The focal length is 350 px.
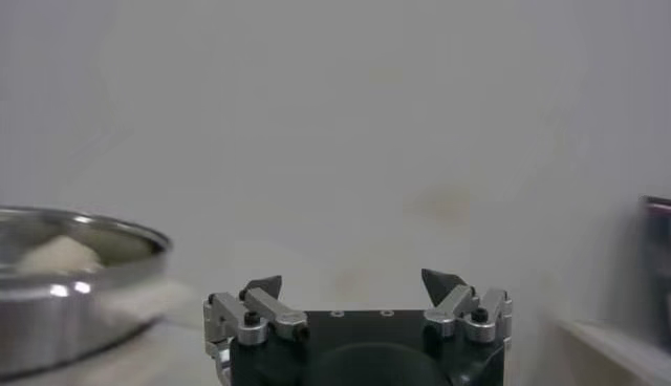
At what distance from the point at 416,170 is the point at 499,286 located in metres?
0.28

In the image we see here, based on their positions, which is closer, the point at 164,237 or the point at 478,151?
the point at 164,237

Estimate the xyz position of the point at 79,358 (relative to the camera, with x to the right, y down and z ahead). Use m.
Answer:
(-0.200, 0.123, 0.264)

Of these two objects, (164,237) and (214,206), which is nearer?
(164,237)

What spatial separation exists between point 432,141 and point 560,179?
0.26 m

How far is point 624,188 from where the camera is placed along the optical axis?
65.9 cm

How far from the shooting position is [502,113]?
66.6cm

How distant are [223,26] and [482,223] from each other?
0.64 m

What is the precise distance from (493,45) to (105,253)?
74.3 cm

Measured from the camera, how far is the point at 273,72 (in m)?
0.67

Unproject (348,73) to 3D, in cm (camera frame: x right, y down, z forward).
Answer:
(2.0, -24.3, 67.0)

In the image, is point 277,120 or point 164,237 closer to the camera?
point 164,237

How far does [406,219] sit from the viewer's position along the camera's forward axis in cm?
66.8

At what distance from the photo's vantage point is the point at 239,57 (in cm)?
67.4

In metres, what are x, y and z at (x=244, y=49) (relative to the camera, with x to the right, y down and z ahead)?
(-0.183, -0.293, 0.674)

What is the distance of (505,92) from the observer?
0.67 m

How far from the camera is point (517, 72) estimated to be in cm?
66.5

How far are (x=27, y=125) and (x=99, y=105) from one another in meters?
0.15

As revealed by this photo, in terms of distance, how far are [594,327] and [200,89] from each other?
0.86 metres

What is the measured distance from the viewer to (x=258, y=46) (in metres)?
0.67

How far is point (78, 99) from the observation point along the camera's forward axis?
2.234 ft
